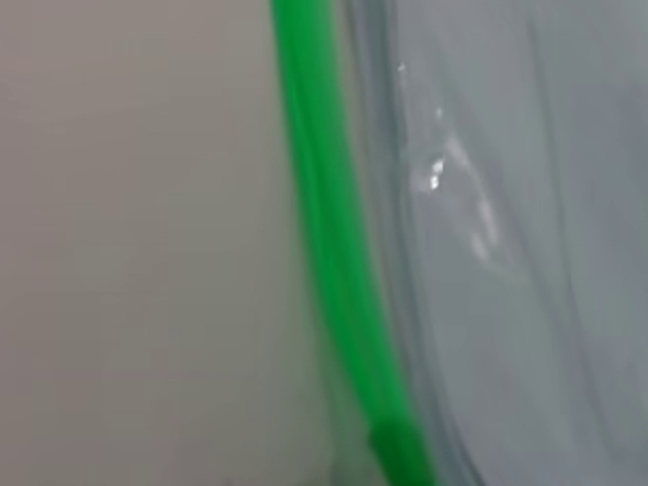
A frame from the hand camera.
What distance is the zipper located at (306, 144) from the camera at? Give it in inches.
8.1 in
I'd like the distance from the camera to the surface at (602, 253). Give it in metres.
0.249 m
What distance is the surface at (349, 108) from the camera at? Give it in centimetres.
21.7 cm
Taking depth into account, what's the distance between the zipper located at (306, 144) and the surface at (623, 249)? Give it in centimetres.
8.0 cm
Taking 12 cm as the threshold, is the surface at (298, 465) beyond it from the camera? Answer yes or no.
Yes
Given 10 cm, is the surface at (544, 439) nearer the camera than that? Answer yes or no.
No
